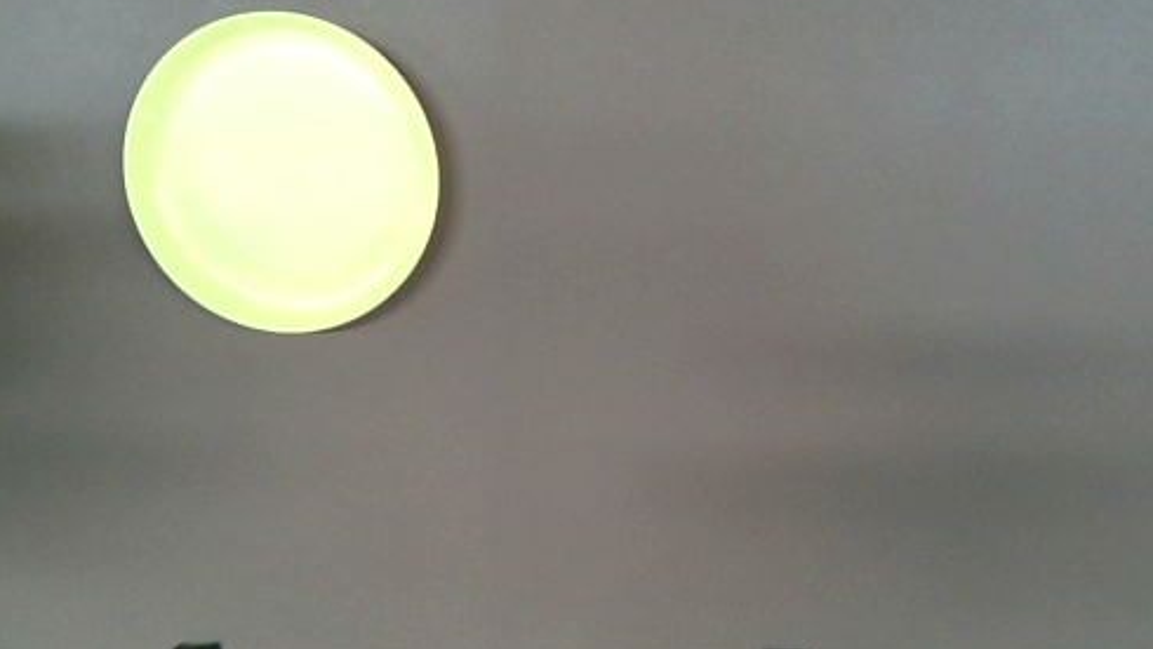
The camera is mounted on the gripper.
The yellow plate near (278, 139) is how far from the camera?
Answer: 0.535 metres
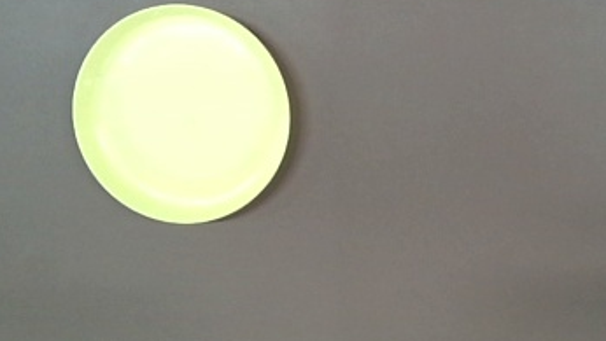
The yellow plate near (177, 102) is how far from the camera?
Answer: 0.578 metres
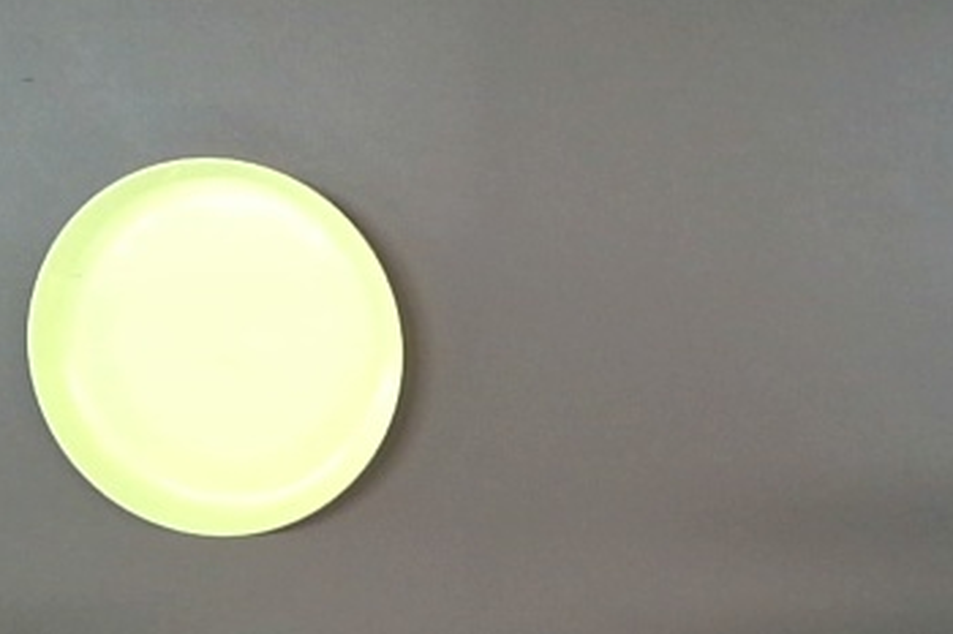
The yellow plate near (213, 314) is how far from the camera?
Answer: 0.523 metres
